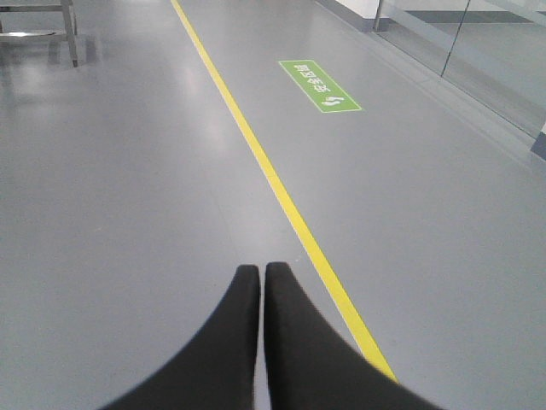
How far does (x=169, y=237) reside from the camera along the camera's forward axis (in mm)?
1470

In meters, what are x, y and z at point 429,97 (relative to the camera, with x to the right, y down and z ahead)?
(1.047, -0.556, 2.672)

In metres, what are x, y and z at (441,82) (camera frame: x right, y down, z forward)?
(1.219, -0.710, 2.907)

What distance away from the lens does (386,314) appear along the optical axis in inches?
50.91

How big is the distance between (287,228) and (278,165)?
41.2cm

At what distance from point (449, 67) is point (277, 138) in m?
1.551

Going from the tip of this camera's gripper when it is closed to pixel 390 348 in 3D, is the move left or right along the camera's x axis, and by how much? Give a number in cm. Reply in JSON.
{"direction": "right", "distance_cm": 35.8}

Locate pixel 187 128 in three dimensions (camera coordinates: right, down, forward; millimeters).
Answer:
(-373, -282, 2064)

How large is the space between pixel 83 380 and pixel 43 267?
16.66 inches

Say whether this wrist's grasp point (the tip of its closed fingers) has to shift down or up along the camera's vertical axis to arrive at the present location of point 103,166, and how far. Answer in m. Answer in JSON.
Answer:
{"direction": "up", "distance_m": 0.109}

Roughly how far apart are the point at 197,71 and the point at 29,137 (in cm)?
109.7

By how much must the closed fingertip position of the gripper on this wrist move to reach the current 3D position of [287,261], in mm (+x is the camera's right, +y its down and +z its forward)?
(83, 227, 1306)

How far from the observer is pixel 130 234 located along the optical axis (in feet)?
4.795

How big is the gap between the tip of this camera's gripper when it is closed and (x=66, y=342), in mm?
1203

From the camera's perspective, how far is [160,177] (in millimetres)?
1733

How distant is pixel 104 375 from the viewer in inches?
42.06

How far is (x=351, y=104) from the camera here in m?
2.478

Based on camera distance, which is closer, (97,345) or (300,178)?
(97,345)

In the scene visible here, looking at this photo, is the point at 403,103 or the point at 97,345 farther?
the point at 403,103

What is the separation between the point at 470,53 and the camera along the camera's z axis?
2.718m

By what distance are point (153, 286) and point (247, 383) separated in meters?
1.306

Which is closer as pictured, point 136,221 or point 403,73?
point 136,221

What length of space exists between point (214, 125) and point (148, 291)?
1.048 metres

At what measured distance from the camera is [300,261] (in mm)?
1433

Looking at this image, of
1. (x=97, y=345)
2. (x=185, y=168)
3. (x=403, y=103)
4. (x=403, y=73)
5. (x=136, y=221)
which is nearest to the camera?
(x=97, y=345)

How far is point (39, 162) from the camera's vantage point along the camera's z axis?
5.732ft

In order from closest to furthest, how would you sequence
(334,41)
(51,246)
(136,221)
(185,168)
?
1. (51,246)
2. (136,221)
3. (185,168)
4. (334,41)
